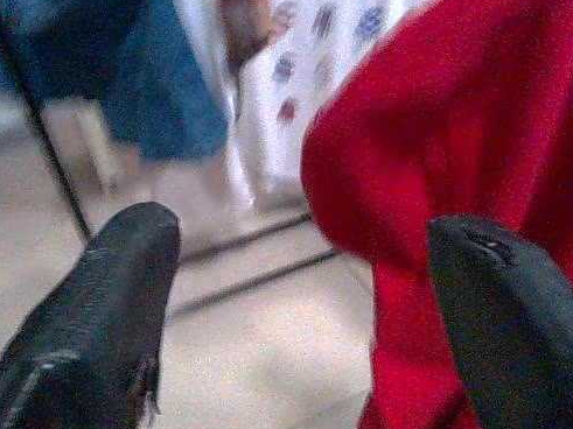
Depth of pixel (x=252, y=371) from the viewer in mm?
904
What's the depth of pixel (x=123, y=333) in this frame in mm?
67
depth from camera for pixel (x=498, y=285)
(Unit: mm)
75
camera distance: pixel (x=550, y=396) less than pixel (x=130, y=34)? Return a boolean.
true
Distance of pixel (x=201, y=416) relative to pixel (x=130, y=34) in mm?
648
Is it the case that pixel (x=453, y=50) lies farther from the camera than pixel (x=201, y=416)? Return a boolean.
false
